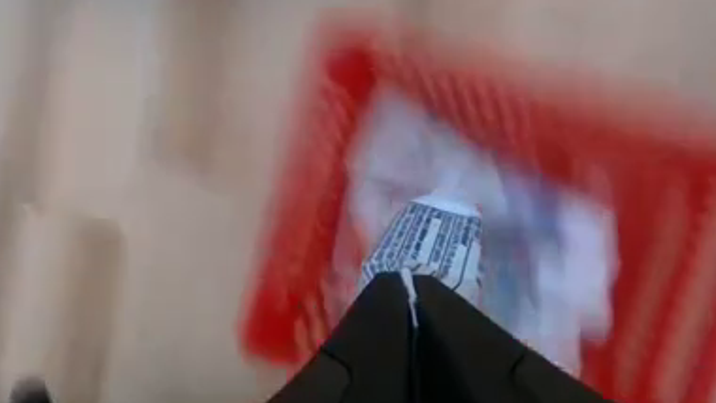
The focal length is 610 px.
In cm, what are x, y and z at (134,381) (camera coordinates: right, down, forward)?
(-9.5, 7.7, 25.8)

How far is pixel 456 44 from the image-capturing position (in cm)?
24.6

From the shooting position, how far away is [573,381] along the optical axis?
0.07 metres

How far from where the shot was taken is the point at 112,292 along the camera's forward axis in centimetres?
25.6

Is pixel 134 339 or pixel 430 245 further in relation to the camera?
pixel 134 339

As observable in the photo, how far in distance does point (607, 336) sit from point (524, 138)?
0.08 meters

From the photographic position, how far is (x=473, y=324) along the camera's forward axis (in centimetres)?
8.3

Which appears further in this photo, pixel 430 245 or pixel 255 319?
pixel 255 319

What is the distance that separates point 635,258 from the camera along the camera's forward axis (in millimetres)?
239

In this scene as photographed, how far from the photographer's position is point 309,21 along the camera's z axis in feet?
0.81

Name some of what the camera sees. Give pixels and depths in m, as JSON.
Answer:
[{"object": "printed label", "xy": [430, 240], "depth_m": 0.223}, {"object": "red tray", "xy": [686, 234], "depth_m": 0.241}]

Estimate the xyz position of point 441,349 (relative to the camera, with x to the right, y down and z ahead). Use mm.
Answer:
(11, 19, 77)

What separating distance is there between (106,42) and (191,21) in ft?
0.12

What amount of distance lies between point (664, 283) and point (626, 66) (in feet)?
0.28

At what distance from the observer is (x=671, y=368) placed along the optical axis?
238mm

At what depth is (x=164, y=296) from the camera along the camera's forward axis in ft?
0.84

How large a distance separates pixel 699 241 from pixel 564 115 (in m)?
0.07
